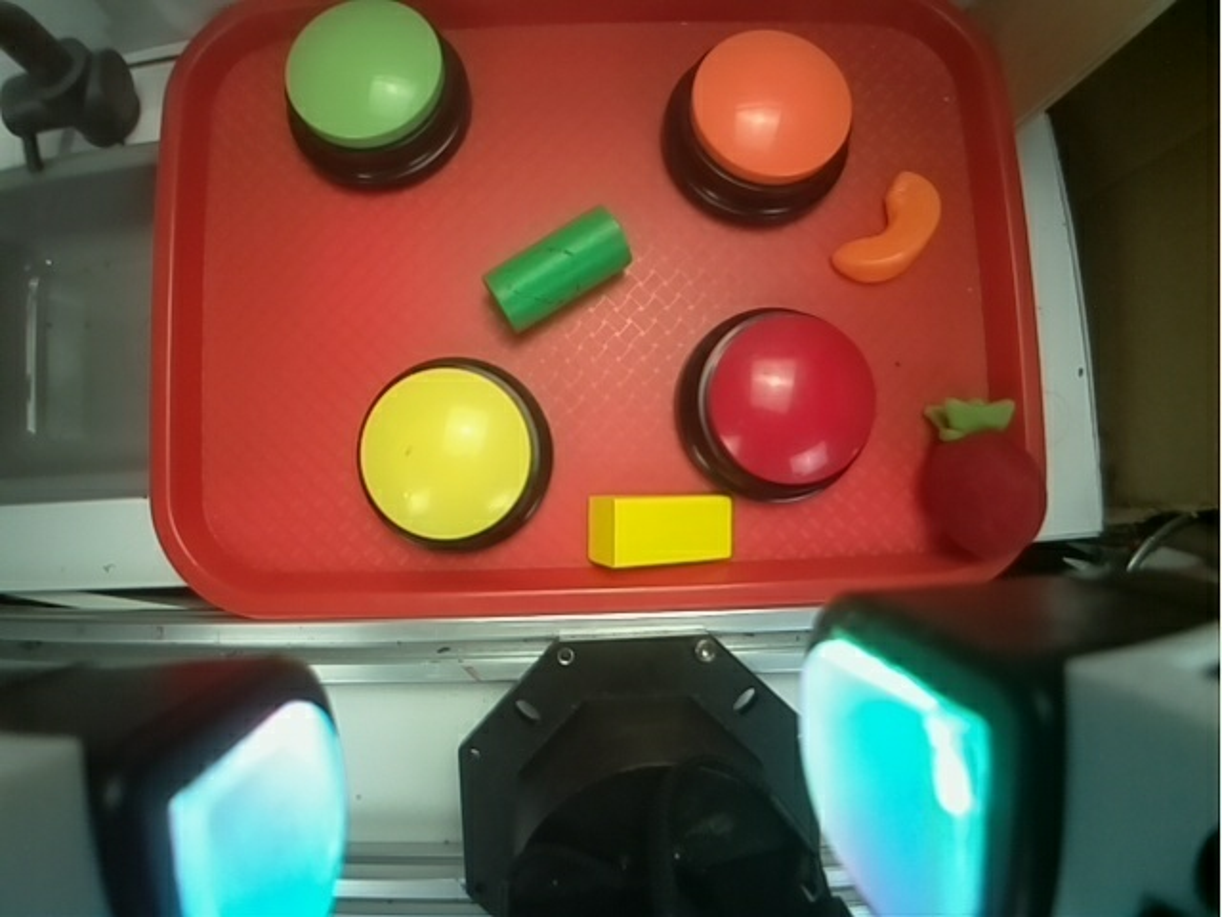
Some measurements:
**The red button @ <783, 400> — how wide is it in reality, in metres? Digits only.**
0.073

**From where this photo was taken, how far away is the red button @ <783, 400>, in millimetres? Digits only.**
254

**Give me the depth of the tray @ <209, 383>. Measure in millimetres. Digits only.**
290

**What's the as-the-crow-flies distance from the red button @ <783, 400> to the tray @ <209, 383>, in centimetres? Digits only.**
26.0

